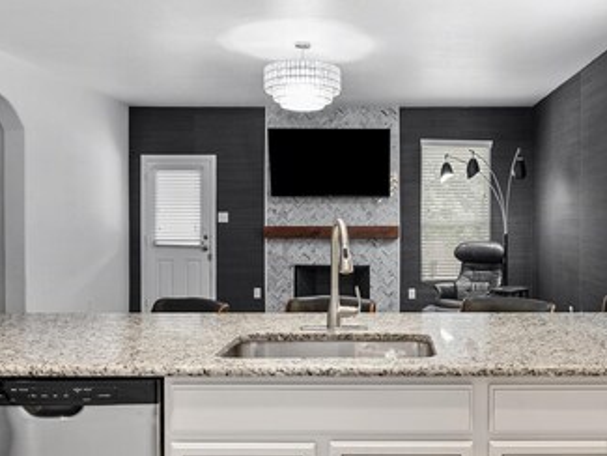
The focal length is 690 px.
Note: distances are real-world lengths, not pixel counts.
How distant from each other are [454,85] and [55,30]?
3.45 metres

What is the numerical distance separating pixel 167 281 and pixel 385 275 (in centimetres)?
251

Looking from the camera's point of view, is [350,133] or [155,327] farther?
[350,133]

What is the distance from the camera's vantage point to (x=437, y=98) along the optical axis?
725 cm

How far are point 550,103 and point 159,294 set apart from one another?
4.80 m

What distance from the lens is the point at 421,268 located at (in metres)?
7.84

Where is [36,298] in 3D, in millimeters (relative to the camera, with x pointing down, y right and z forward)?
(604, -2257, 6226)

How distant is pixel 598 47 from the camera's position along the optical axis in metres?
4.92

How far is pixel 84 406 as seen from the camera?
6.10 ft

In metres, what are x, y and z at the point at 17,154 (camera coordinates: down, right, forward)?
(-0.60, -2.33, 6.06)

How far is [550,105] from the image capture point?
6.80 m

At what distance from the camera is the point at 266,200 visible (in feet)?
26.3

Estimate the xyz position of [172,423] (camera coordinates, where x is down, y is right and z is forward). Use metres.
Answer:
(0.51, -0.34, 1.85)

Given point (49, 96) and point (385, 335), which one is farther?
point (49, 96)

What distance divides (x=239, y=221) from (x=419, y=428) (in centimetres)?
636

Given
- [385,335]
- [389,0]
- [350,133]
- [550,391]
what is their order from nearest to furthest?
[550,391] → [385,335] → [389,0] → [350,133]

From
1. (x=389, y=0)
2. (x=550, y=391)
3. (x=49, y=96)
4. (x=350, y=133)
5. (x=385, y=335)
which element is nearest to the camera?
(x=550, y=391)

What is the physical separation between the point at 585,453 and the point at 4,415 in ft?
4.94

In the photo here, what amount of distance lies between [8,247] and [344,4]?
360 cm

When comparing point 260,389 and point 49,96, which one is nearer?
point 260,389

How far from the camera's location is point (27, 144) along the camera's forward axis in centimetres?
608

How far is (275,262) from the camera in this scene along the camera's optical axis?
799 centimetres

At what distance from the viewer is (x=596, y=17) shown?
13.7 ft
